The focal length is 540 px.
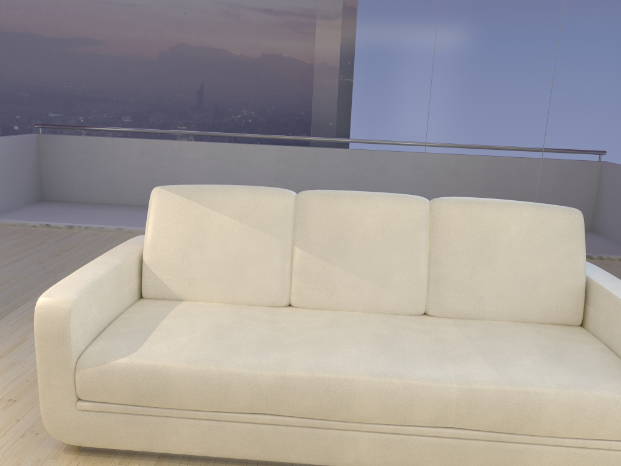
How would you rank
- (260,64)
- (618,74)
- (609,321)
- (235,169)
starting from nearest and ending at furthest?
(609,321)
(618,74)
(235,169)
(260,64)

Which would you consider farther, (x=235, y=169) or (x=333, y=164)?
(x=235, y=169)

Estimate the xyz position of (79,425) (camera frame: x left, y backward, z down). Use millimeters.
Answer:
(786, -1827, 654)

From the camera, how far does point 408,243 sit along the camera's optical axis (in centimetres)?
224

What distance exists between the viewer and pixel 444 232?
2250 mm

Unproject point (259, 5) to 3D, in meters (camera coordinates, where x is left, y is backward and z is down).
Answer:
(0.94, -9.95, -4.21)

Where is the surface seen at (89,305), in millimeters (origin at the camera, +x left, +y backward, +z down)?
(767, -1866, 251)

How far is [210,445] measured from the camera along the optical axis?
5.95 feet

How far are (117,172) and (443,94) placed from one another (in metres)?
3.60

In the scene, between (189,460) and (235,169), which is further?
(235,169)

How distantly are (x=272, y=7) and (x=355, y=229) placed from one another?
8.97 m

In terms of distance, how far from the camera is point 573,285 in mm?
2194

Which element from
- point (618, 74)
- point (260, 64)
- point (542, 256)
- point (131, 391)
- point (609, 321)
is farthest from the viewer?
point (260, 64)

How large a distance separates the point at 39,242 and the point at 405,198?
3.47 meters

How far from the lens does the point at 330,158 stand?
4.72 meters

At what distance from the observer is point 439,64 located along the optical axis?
4493 mm

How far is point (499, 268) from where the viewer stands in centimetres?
220

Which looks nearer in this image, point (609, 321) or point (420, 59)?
point (609, 321)

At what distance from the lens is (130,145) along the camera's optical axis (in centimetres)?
592

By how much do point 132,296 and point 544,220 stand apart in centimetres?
175

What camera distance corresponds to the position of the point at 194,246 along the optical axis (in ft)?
7.44

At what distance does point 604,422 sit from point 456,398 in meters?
0.47

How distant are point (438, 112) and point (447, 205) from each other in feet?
8.30
